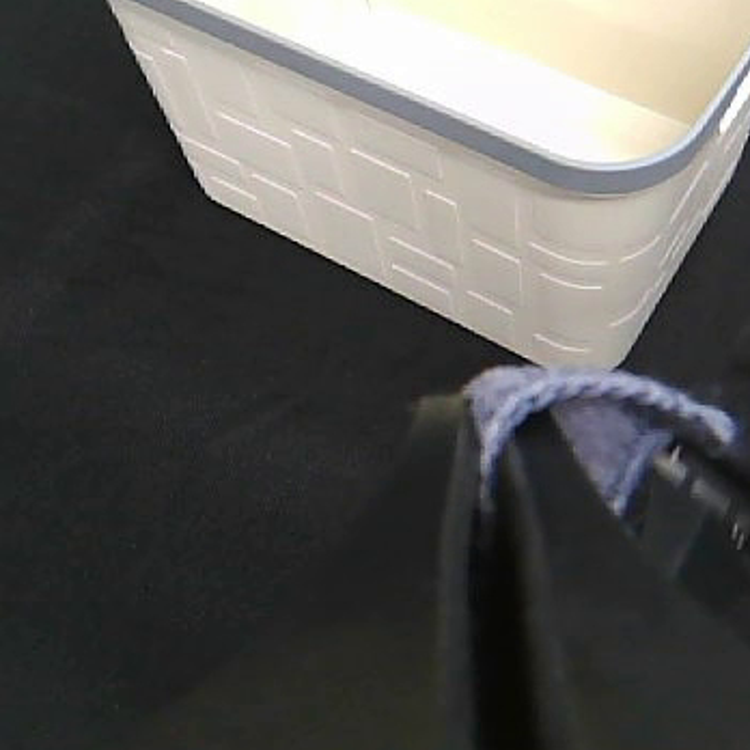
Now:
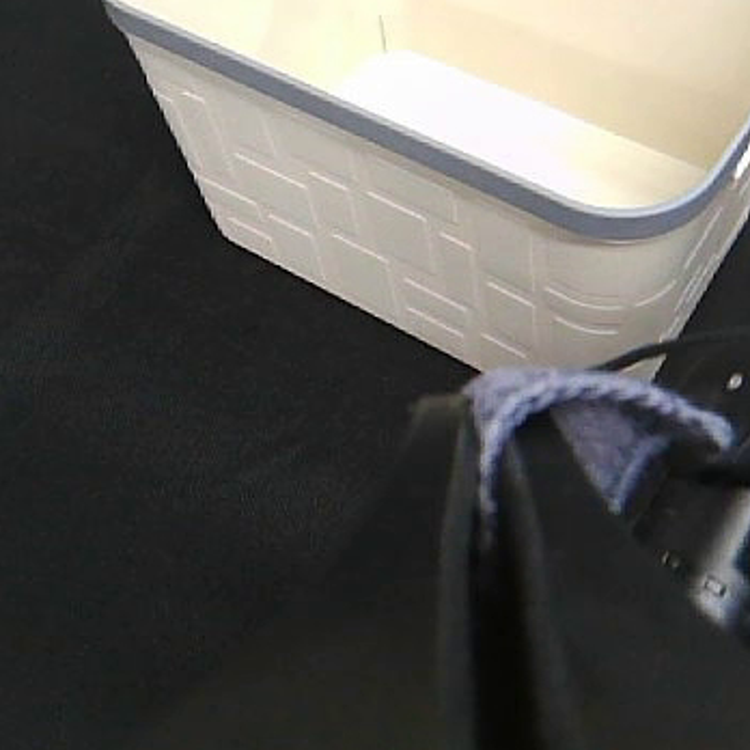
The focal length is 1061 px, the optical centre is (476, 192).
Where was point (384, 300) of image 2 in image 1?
[370, 259]
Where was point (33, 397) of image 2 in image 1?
[17, 359]
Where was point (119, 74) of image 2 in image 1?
[98, 33]
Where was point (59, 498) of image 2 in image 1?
[45, 459]
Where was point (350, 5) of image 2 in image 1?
out of view
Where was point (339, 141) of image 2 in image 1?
[321, 97]
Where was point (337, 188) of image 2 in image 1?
[320, 146]
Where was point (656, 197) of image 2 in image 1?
[641, 150]
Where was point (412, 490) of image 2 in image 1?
on the gripper
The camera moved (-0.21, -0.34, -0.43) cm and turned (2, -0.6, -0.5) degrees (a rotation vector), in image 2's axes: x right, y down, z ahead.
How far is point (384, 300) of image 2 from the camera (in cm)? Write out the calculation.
In image 1: (370, 259)
Lens distortion: small
Without the rotation = (370, 259) rotated by (-2, 0.6, 0.5) degrees = (380, 295)
Disparity in y = 295 - 300 = -5 px, too small to triangulate
Depth ≈ 64.8 cm
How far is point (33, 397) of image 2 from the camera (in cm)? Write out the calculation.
In image 1: (17, 359)
Lens distortion: small
Without the rotation = (17, 359) rotated by (-2, 0.6, 0.5) degrees = (26, 392)
Disparity in x = 26 - 33 = -7 px, too small to triangulate
Depth ≈ 63.9 cm
